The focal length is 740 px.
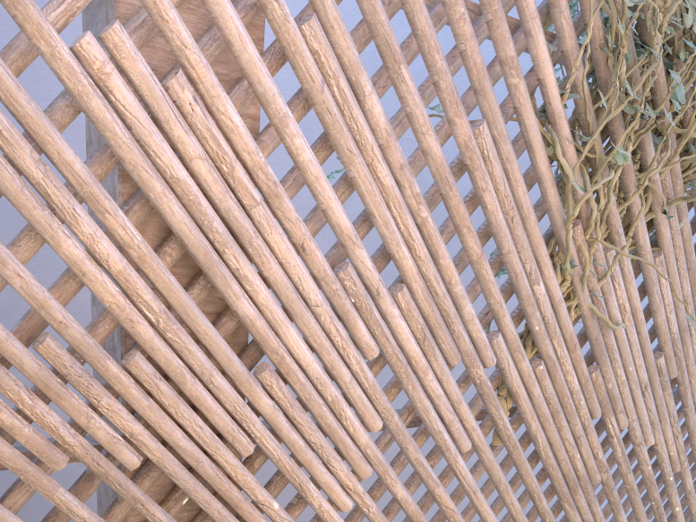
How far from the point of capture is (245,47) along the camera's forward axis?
1264mm

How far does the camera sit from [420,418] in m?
1.62

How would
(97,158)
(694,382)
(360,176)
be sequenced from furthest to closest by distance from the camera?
(694,382)
(360,176)
(97,158)

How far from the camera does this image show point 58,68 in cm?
109

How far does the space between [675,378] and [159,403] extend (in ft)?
5.54

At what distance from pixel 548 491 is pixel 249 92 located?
1339 millimetres

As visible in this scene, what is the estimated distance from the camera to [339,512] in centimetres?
330

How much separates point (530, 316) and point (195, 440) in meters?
0.87

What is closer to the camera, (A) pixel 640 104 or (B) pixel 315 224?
(B) pixel 315 224

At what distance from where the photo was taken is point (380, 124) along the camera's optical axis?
144 cm

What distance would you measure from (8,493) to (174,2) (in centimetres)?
75

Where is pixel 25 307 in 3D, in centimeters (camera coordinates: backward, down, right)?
(-253, 14, -107)

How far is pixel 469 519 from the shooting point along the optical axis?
183 cm

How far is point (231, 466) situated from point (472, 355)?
0.63 m

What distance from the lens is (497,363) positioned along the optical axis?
1755mm

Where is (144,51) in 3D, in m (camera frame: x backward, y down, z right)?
(-1.26, -0.28, -0.30)

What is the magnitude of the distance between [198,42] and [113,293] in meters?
0.39

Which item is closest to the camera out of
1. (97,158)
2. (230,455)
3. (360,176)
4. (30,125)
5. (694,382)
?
(30,125)

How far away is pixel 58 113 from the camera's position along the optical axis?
1149mm

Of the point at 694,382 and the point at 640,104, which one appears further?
the point at 694,382

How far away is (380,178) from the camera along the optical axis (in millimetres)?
1455

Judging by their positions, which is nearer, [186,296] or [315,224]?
[186,296]

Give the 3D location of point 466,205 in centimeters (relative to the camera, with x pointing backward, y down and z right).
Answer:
(-169, -10, 24)
